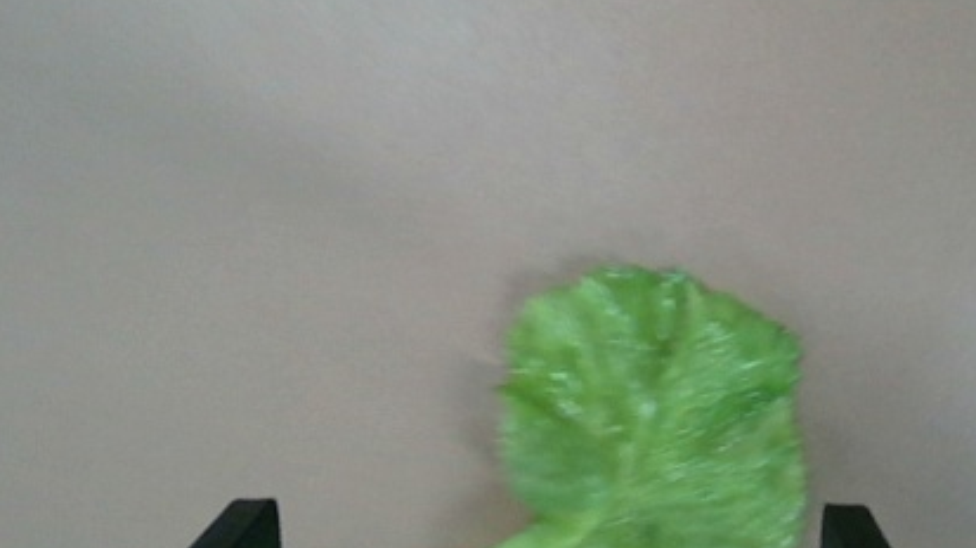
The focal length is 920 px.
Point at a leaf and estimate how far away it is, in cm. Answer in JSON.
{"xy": [651, 440], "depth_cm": 33.6}
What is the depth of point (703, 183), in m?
0.343
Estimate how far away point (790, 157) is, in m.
0.342
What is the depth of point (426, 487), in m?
0.348
